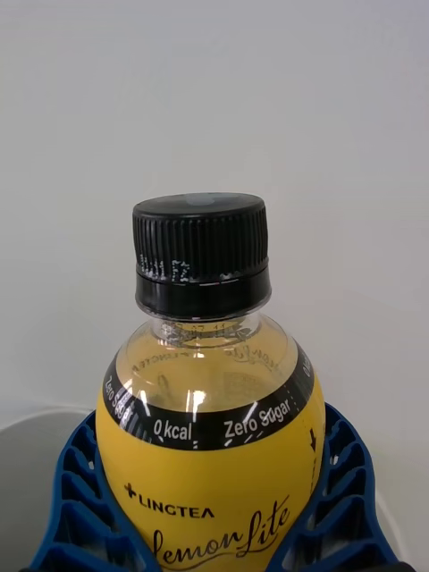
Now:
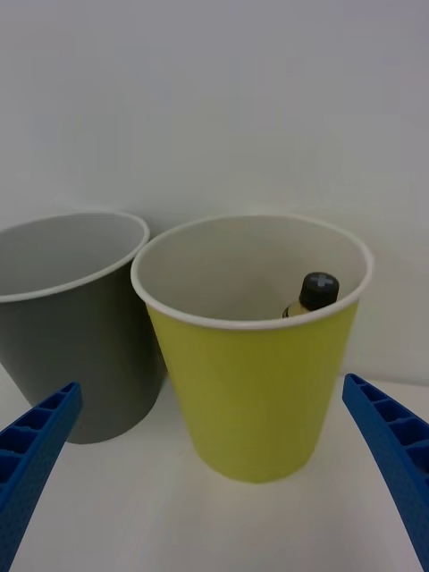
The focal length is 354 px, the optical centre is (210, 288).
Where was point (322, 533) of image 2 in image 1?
out of view
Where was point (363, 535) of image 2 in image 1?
out of view
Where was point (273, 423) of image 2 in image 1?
out of view
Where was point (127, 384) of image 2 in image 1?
out of view
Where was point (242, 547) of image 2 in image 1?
out of view
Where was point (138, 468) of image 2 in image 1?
out of view
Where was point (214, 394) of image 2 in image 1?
out of view
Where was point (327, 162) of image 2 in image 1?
[338, 386]
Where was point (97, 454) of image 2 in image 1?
out of view
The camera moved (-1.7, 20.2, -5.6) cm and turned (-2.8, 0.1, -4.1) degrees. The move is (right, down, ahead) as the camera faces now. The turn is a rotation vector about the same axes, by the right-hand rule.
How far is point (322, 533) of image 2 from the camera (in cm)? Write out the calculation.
Match in image 1: out of view, so can't triangulate
Depth by eye ≈ 32.2 cm
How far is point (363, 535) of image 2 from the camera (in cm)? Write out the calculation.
Match in image 1: out of view, so can't triangulate
Depth by eye ≈ 31.7 cm
